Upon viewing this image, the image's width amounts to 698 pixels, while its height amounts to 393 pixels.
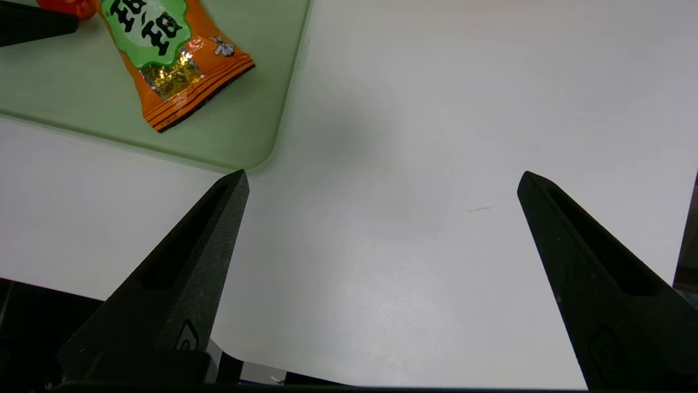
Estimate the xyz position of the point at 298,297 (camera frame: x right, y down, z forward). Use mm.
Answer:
(-50, 91, 329)

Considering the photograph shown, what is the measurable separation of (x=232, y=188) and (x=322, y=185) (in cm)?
22.5

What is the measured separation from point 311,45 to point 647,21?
1.095ft

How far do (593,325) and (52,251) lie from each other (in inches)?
16.21

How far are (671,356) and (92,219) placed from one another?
0.397 m

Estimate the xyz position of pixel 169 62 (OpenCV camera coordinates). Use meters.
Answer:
(-0.151, -0.113, 0.292)

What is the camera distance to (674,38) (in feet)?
1.145

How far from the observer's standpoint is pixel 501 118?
0.340 metres

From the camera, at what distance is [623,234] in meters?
0.341

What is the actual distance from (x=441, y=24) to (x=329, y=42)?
0.111 metres

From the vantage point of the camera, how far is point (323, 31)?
33.7cm

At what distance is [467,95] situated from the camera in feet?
1.115

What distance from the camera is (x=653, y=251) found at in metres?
0.341

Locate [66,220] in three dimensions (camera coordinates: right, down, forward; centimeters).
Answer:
(-26.5, 2.0, 32.4)

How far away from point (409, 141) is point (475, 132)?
64 mm

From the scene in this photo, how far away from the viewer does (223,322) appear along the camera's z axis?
326mm

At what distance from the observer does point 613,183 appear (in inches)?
13.45

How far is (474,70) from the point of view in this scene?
0.341 m
